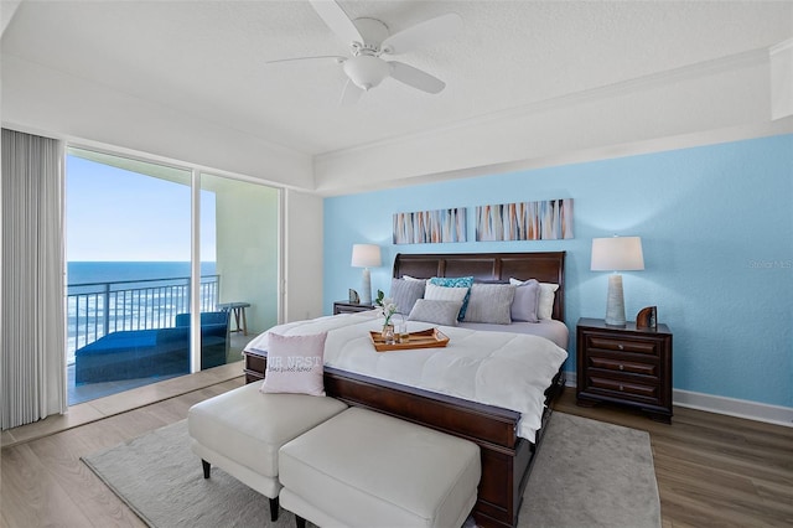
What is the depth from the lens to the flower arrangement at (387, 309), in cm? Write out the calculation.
Edges: (378, 289), (393, 322)
Real size parallel to the image plane: about 26.6 cm
Size in the image = sqrt((393 - 378)^2 + (322 - 289)^2) = 36 px
Focal length: about 350 px
Distance = focal length * real size / size in the image = 350 * 26.6 / 36 = 258.6 cm
